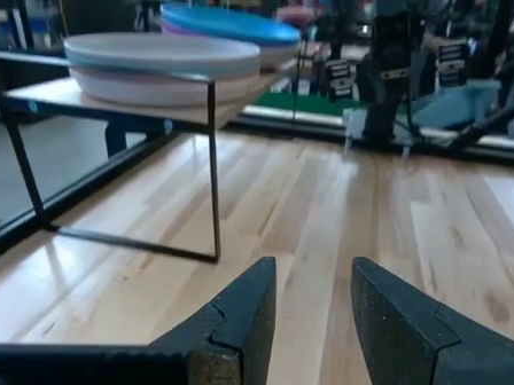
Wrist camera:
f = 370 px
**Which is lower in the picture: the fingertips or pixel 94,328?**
Pixel 94,328 is lower in the picture.

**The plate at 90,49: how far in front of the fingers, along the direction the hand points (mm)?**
About 231 mm, forward only.

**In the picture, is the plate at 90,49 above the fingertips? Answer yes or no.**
Yes.

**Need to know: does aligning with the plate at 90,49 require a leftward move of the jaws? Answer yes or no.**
yes

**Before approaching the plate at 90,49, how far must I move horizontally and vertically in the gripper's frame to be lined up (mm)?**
It's 170 mm left and 75 mm up in the gripper's frame.

